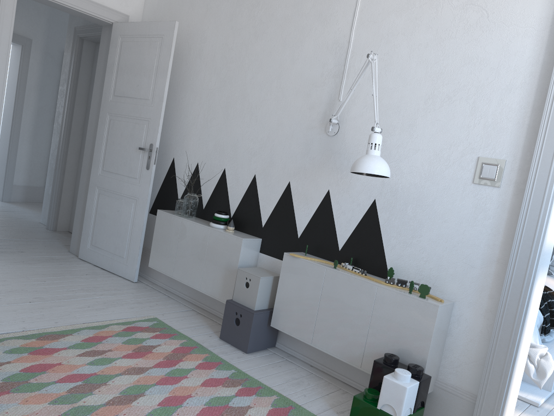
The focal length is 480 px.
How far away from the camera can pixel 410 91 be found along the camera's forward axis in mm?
2579

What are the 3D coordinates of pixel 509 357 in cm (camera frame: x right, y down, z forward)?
(103, 66, 213)

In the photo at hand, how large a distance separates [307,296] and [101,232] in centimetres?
219

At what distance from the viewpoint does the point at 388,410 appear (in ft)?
6.87

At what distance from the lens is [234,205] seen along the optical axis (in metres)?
3.42

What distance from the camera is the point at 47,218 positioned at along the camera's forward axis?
5.27 meters

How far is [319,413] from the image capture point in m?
2.29

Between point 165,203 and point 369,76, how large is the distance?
2.02 meters

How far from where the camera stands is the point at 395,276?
2.57 meters

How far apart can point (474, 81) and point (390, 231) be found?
86 centimetres

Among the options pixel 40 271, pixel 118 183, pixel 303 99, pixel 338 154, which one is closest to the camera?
pixel 338 154

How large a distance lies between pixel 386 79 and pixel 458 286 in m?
1.17

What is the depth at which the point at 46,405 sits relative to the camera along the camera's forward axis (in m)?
1.93

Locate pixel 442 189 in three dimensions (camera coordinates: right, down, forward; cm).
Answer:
(83, -9, 243)

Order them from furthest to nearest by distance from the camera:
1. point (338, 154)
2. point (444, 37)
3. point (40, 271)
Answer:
point (40, 271) → point (338, 154) → point (444, 37)

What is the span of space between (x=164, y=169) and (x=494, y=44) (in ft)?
8.66

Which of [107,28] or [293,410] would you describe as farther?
[107,28]

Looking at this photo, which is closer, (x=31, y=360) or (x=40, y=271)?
(x=31, y=360)

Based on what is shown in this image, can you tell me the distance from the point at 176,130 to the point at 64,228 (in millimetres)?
2219

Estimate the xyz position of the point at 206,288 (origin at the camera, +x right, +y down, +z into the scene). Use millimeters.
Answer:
(-485, 553, 3306)

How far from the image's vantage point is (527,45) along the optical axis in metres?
2.21

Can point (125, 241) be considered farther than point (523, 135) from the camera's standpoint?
Yes

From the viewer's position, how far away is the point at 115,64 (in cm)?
409
